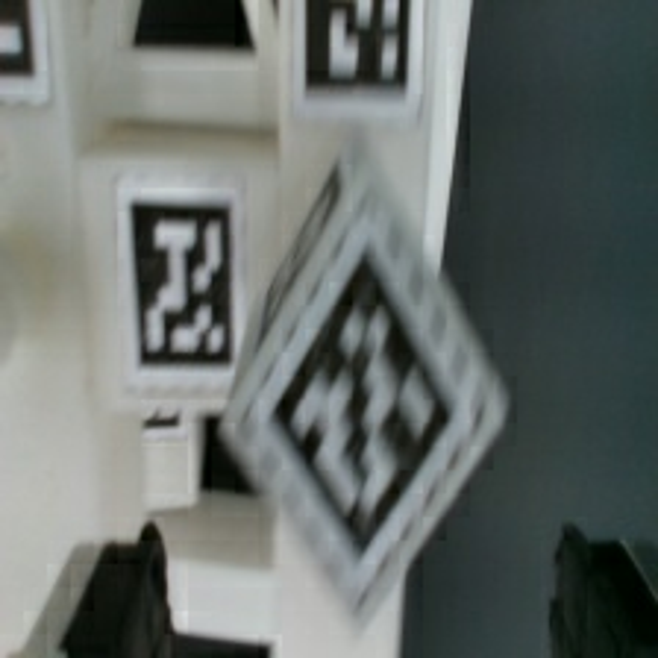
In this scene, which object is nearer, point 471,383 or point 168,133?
point 471,383

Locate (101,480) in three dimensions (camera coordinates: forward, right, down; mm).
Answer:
(107, -54, 20)

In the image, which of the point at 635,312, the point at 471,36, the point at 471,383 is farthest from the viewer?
the point at 635,312

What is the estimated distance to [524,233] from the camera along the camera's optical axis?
0.199 m

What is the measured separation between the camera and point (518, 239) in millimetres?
200

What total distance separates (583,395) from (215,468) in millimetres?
171

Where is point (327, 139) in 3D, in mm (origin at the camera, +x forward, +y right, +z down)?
(94, -1, -21)

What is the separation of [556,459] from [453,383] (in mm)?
181

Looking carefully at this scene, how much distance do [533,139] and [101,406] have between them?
0.168 m

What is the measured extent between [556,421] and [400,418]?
0.177 metres

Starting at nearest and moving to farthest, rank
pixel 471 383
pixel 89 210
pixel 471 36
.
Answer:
pixel 471 383 → pixel 89 210 → pixel 471 36

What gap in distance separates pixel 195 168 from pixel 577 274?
0.173m

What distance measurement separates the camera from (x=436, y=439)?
2.75 inches

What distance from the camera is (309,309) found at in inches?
2.59

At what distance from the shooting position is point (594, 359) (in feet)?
0.697

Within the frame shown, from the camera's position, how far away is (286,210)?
0.097 meters

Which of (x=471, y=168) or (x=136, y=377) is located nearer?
(x=136, y=377)

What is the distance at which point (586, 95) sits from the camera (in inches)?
7.39

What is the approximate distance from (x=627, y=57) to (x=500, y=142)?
0.170ft

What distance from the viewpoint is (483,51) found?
18.3 cm

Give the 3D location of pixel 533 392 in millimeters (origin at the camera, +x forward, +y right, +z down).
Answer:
(215, 92, 18)

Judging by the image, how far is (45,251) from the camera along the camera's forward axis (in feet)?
0.316

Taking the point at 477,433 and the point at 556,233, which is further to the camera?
the point at 556,233
